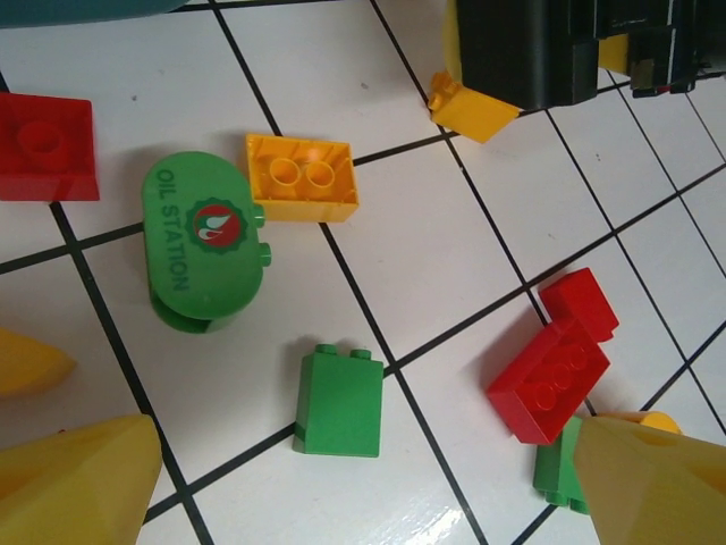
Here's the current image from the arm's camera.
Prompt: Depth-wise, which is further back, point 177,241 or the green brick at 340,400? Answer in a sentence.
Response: In terms of distance to the camera, between point 177,241 and the green brick at 340,400 the larger belongs to the green brick at 340,400.

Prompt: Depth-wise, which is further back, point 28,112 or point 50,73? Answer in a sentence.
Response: In terms of distance to the camera, between point 28,112 and point 50,73 the larger belongs to point 50,73.

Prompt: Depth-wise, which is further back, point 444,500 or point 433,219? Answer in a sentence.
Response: In terms of distance to the camera, between point 444,500 and point 433,219 the larger belongs to point 433,219.

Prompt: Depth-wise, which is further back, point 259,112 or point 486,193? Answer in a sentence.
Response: In terms of distance to the camera, between point 259,112 and point 486,193 the larger belongs to point 486,193.

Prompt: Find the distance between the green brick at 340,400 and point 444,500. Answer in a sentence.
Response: The Euclidean distance from the green brick at 340,400 to point 444,500 measures 7.2 cm.

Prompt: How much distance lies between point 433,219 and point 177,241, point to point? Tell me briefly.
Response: Between point 433,219 and point 177,241, the distance is 13.8 cm.

